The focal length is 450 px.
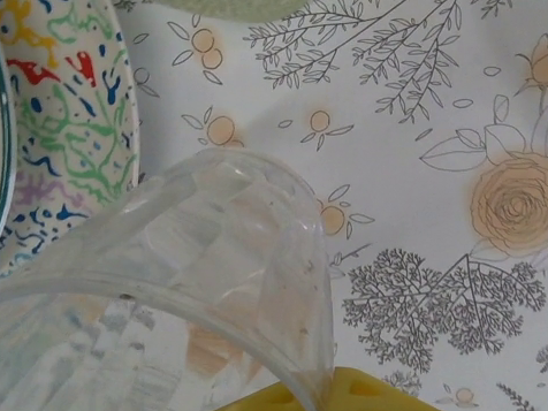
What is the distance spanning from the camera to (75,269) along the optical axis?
74 mm

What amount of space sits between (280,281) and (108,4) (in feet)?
0.44

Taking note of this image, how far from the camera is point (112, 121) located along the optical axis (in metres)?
0.19

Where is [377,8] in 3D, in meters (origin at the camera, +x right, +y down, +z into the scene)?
(0.040, -0.076, 0.175)

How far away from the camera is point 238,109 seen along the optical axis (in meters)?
0.19

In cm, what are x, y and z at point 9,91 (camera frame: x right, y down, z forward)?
(-9.6, -4.1, 17.3)

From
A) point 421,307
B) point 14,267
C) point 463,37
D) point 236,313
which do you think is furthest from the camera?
point 14,267

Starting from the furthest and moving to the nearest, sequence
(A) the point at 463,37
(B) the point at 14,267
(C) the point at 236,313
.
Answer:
(B) the point at 14,267, (A) the point at 463,37, (C) the point at 236,313

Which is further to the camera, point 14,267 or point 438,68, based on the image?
point 14,267

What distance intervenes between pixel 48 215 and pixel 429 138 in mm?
169

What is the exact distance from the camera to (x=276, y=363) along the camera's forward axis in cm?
7.5

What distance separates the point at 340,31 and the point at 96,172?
11.7cm

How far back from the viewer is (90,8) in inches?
7.09

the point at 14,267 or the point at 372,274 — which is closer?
the point at 372,274

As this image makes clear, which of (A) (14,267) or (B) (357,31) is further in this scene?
(A) (14,267)

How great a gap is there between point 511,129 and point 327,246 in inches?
3.50

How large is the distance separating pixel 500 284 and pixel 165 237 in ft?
0.50

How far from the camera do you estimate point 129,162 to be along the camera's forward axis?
0.19 m

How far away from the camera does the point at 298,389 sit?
75 millimetres

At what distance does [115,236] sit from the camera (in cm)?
8.7

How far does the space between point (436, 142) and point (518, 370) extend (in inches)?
4.27

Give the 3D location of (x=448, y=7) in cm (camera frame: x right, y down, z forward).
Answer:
(6.6, -7.5, 16.9)

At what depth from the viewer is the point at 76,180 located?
20.1 cm
